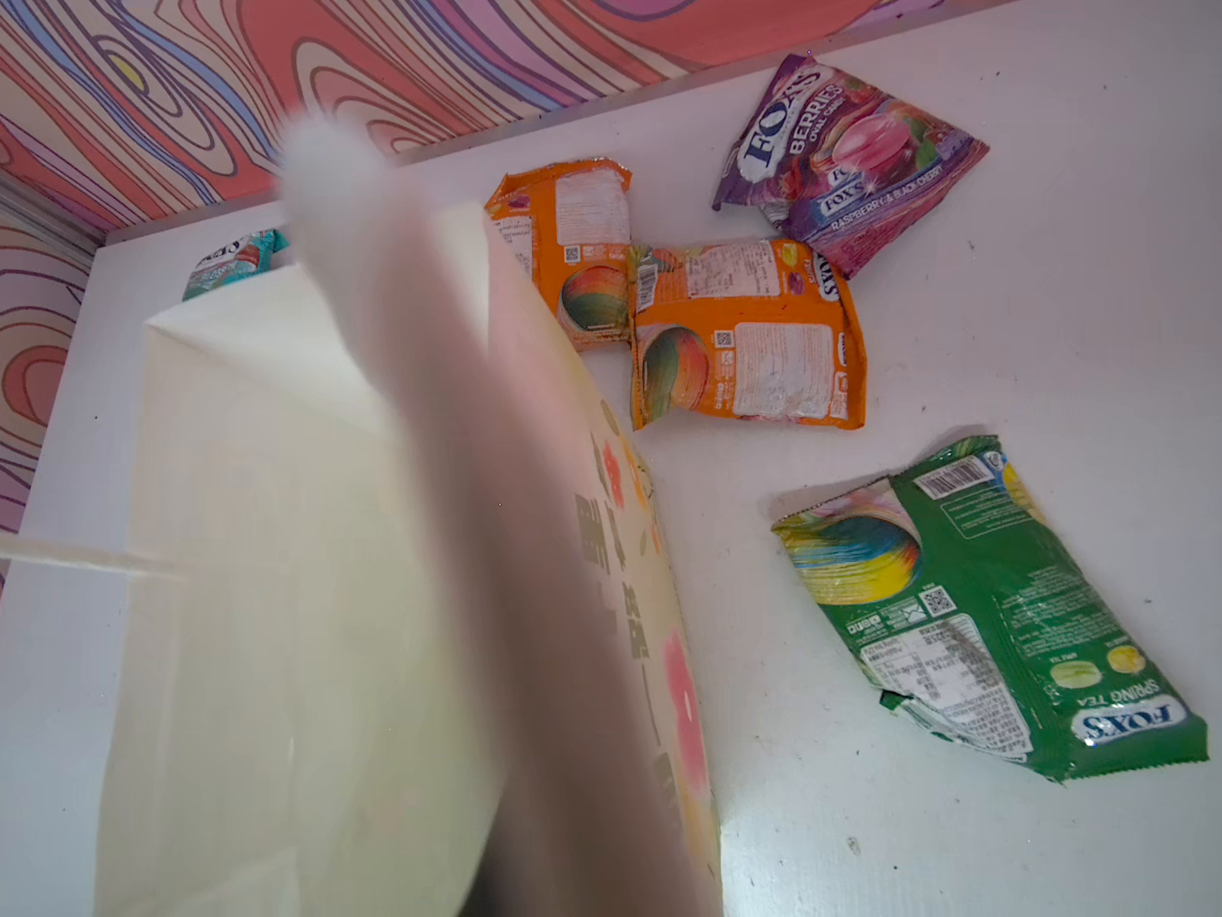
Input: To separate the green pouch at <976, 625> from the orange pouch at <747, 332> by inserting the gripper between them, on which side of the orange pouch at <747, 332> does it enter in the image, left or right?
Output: right
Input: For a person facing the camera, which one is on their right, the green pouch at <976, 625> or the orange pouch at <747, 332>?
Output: the orange pouch
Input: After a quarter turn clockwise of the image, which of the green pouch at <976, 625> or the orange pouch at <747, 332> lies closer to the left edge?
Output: the green pouch
